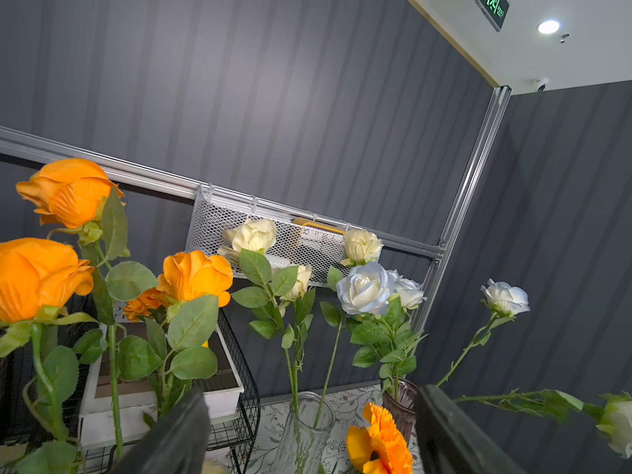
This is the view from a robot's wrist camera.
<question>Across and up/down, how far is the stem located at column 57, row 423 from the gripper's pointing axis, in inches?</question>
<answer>7.6 inches to the left / 4.8 inches down.</answer>
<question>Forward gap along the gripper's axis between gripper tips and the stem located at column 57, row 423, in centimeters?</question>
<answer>6.8 centimeters.</answer>
